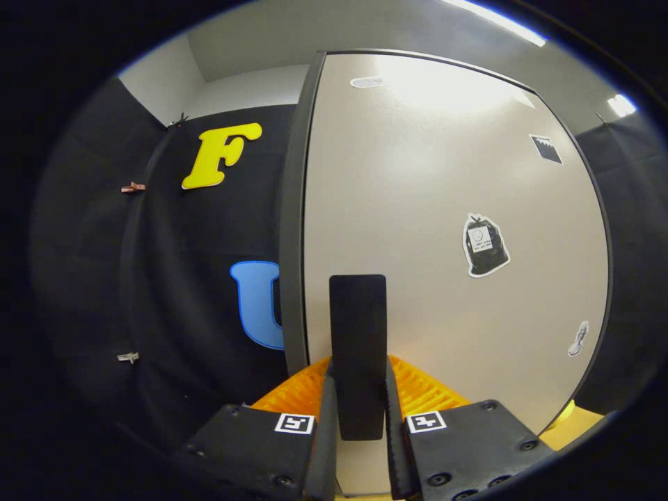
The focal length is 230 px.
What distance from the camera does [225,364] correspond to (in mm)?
542

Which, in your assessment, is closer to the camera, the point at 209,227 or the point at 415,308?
the point at 415,308

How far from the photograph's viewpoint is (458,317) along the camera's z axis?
140 millimetres

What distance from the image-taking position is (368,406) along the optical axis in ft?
0.291

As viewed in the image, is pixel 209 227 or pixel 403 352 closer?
pixel 403 352

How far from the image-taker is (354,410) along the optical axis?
0.089 m

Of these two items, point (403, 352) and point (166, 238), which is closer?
point (403, 352)

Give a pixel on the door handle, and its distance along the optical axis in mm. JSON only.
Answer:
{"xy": [358, 348], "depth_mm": 98}

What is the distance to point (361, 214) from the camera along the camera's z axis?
0.158 meters

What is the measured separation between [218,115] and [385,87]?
92.3 cm

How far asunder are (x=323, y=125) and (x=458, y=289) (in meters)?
0.194

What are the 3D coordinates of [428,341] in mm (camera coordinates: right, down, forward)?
(67, 75, 139)

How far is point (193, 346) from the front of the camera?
54.6 centimetres

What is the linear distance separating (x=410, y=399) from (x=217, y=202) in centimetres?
73.3

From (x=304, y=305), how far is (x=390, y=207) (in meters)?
0.101

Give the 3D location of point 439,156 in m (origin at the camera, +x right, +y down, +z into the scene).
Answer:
(0.087, -0.092, 0.160)

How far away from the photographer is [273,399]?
0.258 ft

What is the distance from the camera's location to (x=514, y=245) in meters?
0.142
